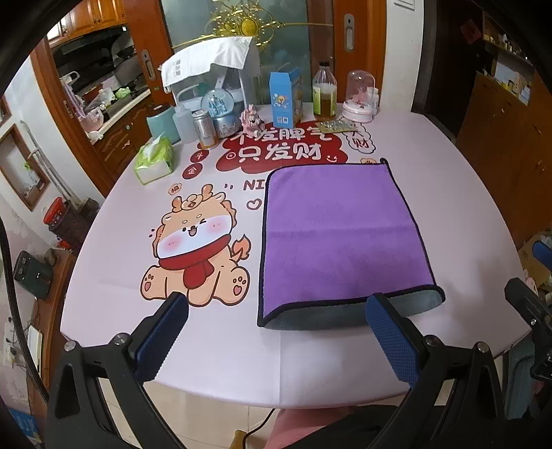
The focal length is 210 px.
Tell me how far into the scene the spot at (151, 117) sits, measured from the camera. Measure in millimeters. around 510 mm
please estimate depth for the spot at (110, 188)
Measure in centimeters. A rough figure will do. around 112 cm
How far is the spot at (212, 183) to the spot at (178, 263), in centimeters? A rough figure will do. around 20 cm
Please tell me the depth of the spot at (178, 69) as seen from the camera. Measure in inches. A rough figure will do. around 18 in
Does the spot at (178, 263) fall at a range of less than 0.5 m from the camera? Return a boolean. true
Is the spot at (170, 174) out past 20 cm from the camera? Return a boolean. true
